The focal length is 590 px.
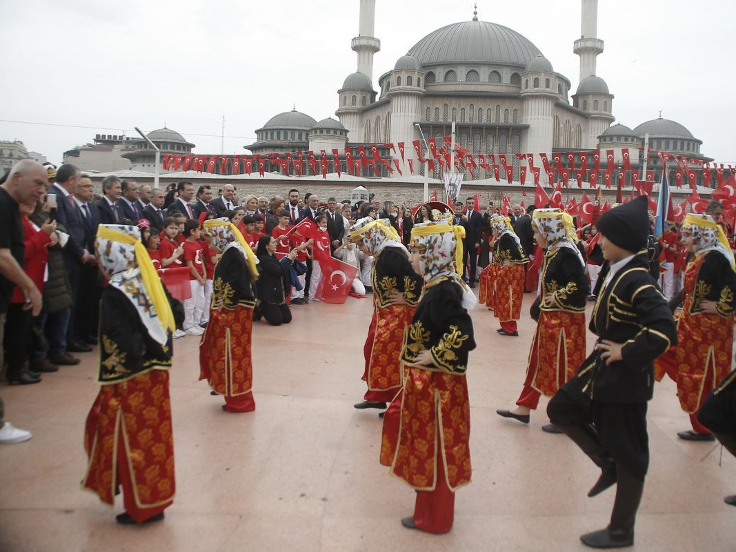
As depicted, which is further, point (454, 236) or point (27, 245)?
point (27, 245)

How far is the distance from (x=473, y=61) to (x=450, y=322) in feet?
199

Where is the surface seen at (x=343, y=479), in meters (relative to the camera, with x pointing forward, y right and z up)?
(4.28, -0.17, -1.47)

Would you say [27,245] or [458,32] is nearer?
[27,245]

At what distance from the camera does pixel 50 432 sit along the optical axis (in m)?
4.87

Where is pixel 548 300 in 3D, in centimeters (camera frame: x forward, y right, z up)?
(554, 169, -23)

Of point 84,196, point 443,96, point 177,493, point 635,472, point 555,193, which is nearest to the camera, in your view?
point 635,472

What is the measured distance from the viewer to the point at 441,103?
186 feet

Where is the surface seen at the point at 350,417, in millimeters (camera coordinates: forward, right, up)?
(5573, -167, -1323)

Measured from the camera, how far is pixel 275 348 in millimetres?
8152

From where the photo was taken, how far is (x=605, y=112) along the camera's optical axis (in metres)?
62.0

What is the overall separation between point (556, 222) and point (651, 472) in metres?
2.47

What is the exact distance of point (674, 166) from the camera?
5282 centimetres

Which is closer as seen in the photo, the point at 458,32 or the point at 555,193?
the point at 555,193

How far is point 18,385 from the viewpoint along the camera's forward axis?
6037 millimetres

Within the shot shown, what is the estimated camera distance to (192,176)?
37.8 meters

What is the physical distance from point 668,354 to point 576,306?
3.71 feet

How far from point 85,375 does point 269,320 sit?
3566 mm

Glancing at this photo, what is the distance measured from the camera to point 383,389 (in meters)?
5.55

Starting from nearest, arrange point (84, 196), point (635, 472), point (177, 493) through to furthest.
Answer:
point (635, 472)
point (177, 493)
point (84, 196)

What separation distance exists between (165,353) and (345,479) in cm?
161

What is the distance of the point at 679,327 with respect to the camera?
18.1 ft

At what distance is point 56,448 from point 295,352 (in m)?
3.62
